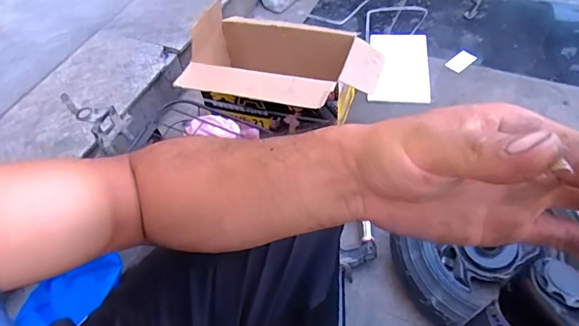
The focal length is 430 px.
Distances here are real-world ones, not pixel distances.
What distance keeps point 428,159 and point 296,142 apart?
0.11 meters

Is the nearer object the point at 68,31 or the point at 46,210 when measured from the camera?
the point at 46,210

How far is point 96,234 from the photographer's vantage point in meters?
0.33

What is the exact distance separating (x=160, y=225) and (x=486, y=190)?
25.5 cm

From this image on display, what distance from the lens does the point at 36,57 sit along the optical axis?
1.29 meters

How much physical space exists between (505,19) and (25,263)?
157.2cm

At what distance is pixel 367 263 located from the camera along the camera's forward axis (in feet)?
3.13

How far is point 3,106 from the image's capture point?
1.21 meters

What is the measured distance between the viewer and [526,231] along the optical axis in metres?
0.25

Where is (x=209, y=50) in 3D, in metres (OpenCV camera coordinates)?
(-0.224, -0.313, 1.196)

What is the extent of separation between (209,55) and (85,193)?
0.95 meters

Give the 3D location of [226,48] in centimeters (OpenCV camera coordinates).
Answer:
(-18.4, -33.6, 125.8)

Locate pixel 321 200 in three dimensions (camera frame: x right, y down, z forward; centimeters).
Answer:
(2.1, 2.5, 29.2)

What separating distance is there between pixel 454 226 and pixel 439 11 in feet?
4.74

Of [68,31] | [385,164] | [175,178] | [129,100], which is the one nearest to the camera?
[385,164]

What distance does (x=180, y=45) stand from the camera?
4.203 ft

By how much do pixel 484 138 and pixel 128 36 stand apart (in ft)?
4.41

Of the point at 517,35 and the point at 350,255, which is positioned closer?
the point at 350,255

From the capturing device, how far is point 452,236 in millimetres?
258

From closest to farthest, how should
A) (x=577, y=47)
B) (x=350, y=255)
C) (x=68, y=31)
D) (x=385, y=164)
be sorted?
(x=385, y=164)
(x=350, y=255)
(x=68, y=31)
(x=577, y=47)

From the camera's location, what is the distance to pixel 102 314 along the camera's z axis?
0.50 m

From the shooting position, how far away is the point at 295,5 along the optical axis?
5.328 feet

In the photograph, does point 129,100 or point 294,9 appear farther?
point 294,9
